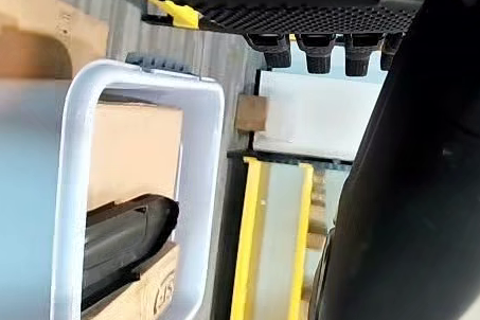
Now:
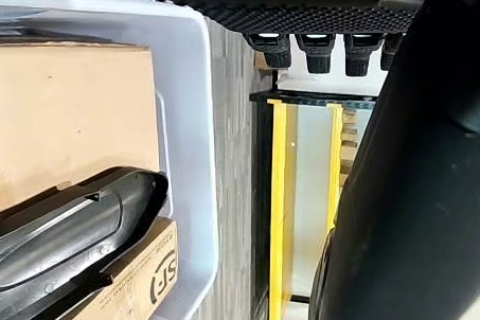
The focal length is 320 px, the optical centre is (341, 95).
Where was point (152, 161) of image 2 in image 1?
[169, 193]
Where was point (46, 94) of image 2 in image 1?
[123, 136]
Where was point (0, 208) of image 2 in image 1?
[87, 209]
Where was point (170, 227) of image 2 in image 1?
[174, 249]
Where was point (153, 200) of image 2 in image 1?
[167, 224]
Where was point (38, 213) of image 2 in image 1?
[105, 217]
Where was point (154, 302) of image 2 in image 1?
[154, 313]
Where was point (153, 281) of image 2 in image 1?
[157, 293]
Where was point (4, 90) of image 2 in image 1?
[105, 131]
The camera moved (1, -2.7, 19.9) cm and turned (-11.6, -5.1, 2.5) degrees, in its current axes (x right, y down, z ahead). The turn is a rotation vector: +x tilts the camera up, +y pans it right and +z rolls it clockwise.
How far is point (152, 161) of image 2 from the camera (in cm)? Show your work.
Match in image 1: (169, 193)
Lens distortion: small
With the camera's turn undone = (169, 193) rotated by (11.6, 5.1, -2.5) degrees = (213, 129)
Shift in x = 213 - 152 = 61 px
Pixels from centre = 213 - 341 = -128 px
Depth = (focal length · move right - pixels from centre · move ahead) / shift = (320 · 1 - (-128) · 19.9) / 61 = (320 - (-2547.2)) / 61 = 2867.2 / 61 = 47.0 cm
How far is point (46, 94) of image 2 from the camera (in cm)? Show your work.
Match in image 1: (123, 136)
Lens distortion: small
With the camera's turn undone = (123, 136) rotated by (11.6, 5.1, -2.5) degrees = (164, 79)
Shift in x = 164 - 46 = 118 px
Pixels from centre = 164 - 341 = -177 px
Depth = (focal length · move right - pixels from centre · move ahead) / shift = (320 · 1 - (-177) · 19.9) / 118 = (320 - (-3522.3)) / 118 = 3842.3 / 118 = 32.6 cm
